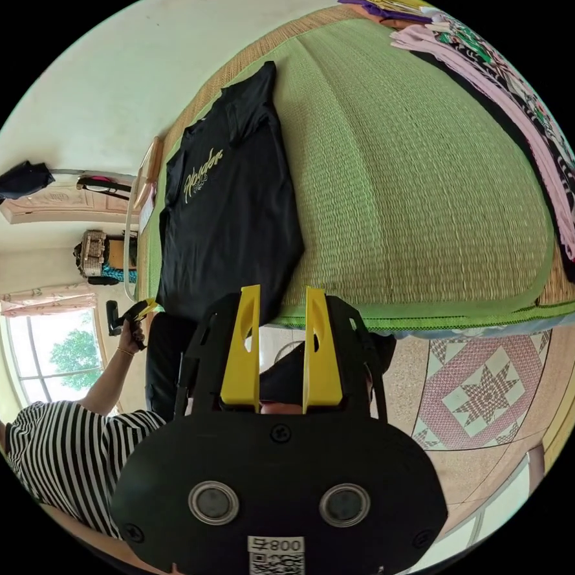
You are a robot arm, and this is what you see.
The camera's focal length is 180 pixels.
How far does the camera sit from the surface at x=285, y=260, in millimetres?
245
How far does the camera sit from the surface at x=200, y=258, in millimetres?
405
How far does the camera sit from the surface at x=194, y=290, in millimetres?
424
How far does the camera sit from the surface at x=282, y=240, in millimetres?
249
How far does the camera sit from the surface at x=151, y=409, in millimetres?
375
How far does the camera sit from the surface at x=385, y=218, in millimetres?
171
